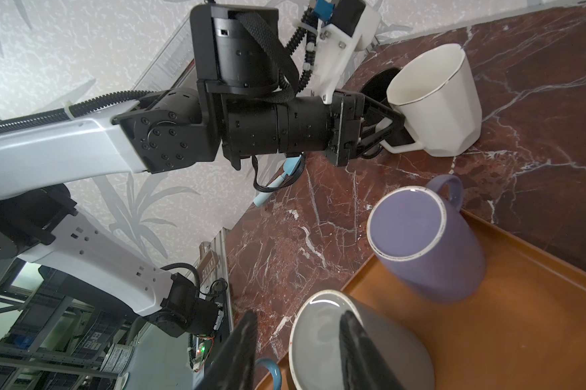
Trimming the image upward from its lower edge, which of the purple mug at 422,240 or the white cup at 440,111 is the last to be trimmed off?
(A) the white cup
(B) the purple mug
(A) the white cup
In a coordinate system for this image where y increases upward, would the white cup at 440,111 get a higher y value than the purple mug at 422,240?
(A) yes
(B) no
(A) yes
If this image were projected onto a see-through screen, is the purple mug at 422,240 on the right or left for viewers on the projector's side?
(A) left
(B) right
(B) right
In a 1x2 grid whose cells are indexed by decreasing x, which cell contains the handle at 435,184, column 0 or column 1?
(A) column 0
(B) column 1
(A) column 0
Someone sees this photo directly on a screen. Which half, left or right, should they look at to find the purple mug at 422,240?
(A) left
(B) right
(B) right
